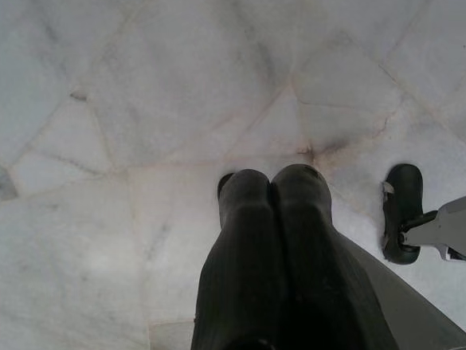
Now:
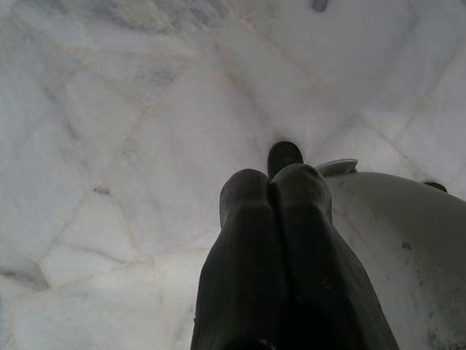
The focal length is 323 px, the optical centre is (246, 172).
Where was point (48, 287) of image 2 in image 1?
[17, 196]
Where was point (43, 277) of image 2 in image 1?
[12, 185]
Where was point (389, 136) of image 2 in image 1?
[377, 56]
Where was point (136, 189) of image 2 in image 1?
[114, 96]
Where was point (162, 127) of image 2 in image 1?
[144, 33]
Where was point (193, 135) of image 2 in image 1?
[176, 43]
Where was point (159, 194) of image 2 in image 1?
[138, 102]
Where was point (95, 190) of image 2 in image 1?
[71, 95]
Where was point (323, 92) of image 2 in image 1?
[310, 6]
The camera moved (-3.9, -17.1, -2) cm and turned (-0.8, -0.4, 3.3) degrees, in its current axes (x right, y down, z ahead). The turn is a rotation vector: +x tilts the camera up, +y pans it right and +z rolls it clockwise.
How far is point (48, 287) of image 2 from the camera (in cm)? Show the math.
In image 1: (17, 196)
Lens distortion: small
Without the rotation = (17, 196) rotated by (0.8, 0.4, -3.3) degrees = (22, 204)
Parallax in y = 204 − 287 = -83 px
Pixels from centre = 204 − 172 = 32 px
Depth = (focal length × move down − pixels from centre × move ahead) / parallax = (323 × (-17.1) − 32 × (-2)) / (-83) = (-5523.3 − (-64)) / (-83) = -5459.3 / (-83) = 65.8 cm
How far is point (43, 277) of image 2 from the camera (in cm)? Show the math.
In image 1: (12, 185)
Lens distortion: small
Without the rotation = (12, 185) rotated by (0.8, 0.4, -3.3) degrees = (17, 194)
Parallax in y = 194 − 277 = -83 px
Pixels from centre = 194 − 172 = 22 px
Depth = (focal length × move down − pixels from centre × move ahead) / parallax = (323 × (-17.1) − 22 × (-2)) / (-83) = (-5523.3 − (-44)) / (-83) = -5479.3 / (-83) = 66.0 cm
